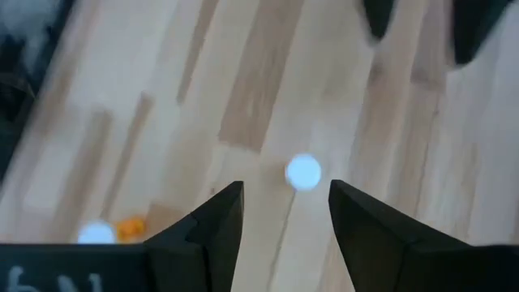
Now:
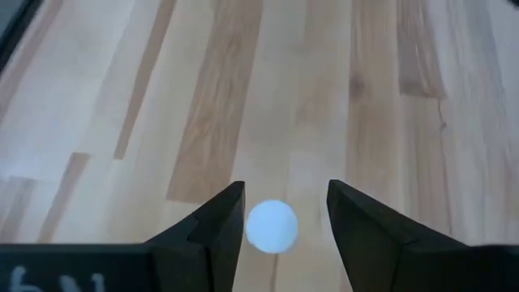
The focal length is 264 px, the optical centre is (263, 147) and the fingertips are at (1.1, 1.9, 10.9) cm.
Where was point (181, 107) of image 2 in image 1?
[231, 67]
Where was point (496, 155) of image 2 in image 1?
[468, 148]
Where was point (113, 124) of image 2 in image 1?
[175, 72]
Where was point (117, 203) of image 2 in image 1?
[179, 137]
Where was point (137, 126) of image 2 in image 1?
[195, 78]
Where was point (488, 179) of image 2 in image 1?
[456, 163]
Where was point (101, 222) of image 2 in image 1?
[164, 155]
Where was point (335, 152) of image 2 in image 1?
[348, 123]
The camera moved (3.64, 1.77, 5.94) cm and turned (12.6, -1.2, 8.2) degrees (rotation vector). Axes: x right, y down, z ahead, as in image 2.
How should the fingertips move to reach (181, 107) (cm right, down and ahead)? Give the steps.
Match in image 1: (231, 67)
Lens distortion: small
With the camera's turn undone = (231, 67) rotated by (-12.6, 1.2, -8.2) degrees = (231, 132)
Disparity in x = 231 - 181 = 50 px
Pixels from centre = 231 - 263 = -32 px
Depth = (focal length * move right - pixels from centre * move ahead) / disparity = (264 * 3.64 - (-32) * 5.94) / 50 = (960.96 - (-190.08)) / 50 = 1151.04 / 50 = 23.0 cm
Right of the camera = (x - centre x) * depth / focal length = (181 - 263) * 23.0 / 264 = -7.1 cm
Down from the camera = (y - centre y) * depth / focal length = (107 - 147) * 23.0 / 264 = -3.5 cm
From the fingertips = (right, down, depth) - fingertips = (-7.1, -3.5, 23.0) - (1.1, 1.9, 10.9) = (-8.2, -5.4, 12.1) cm
Is that point where the fingertips would close? no
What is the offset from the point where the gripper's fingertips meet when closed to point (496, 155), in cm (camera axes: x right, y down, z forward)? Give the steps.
Match in image 1: (468, 148)
Lens distortion: small, but the parallax is too slight for a reliable depth
Depth ≈ 20.5 cm
Right of the camera ≈ 18.4 cm
Down from the camera ≈ 0.6 cm
From the fingertips = (right, down, depth) - fingertips = (18.4, 0.6, 20.5) - (1.1, 1.9, 10.9) = (17.3, -1.3, 9.6) cm
Is that point where the fingertips would close? no
